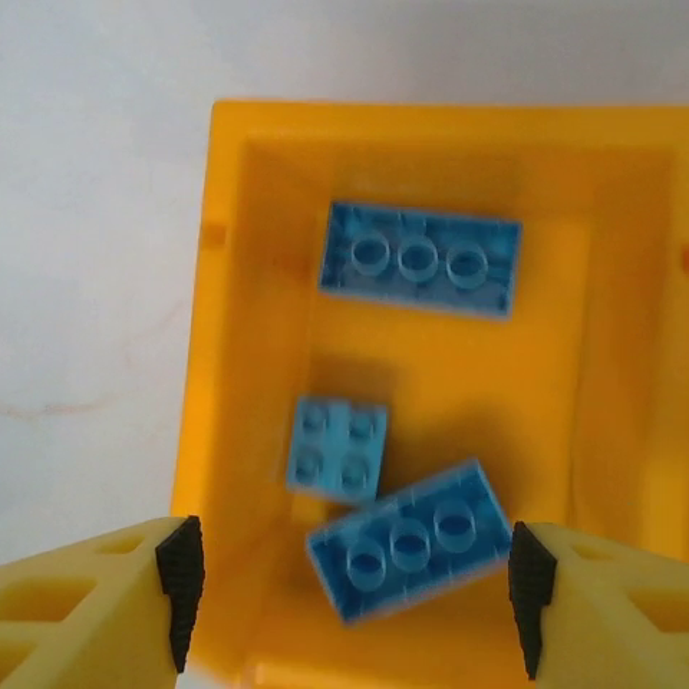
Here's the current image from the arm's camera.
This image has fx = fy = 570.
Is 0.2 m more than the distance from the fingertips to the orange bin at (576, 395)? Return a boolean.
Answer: True
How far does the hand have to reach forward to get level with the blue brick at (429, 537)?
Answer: 0.066 m
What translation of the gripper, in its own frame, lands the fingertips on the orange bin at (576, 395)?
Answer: Right by 0.075 m, down by 0.029 m, forward by 0.096 m
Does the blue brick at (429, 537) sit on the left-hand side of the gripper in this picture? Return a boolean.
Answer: False
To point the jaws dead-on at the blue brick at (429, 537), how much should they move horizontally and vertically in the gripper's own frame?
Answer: Right by 0.024 m, down by 0.065 m
